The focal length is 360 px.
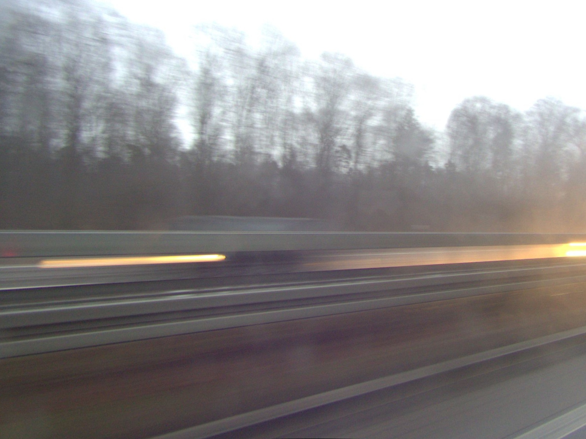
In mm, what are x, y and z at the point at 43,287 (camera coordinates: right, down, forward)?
(-2169, 569, 3299)

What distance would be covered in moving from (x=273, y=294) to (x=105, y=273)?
1477mm

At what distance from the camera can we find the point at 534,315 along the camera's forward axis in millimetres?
4925

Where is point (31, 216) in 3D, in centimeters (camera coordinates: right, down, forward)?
(-189, -2, 276)

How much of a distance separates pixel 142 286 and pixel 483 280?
431cm

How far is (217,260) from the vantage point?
3.62 m

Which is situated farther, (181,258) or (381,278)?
(381,278)

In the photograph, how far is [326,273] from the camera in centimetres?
460

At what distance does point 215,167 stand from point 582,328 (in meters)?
36.7

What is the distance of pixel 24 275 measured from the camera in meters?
2.99

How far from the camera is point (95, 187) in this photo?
302cm

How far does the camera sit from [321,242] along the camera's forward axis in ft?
12.9

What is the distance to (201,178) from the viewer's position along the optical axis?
124ft

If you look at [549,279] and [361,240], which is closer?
[361,240]

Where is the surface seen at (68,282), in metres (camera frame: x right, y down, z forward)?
(-1.92, 0.52, 3.24)

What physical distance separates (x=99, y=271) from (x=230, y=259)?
1.12 m

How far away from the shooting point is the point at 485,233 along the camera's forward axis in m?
5.30

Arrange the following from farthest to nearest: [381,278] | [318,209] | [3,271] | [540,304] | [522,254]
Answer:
[318,209] > [522,254] > [540,304] > [381,278] > [3,271]

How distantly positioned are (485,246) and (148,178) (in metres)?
30.9

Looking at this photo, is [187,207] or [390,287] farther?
[390,287]

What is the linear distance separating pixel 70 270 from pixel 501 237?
5.61m

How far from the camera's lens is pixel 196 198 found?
37.5 metres

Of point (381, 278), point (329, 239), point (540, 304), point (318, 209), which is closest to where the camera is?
point (329, 239)
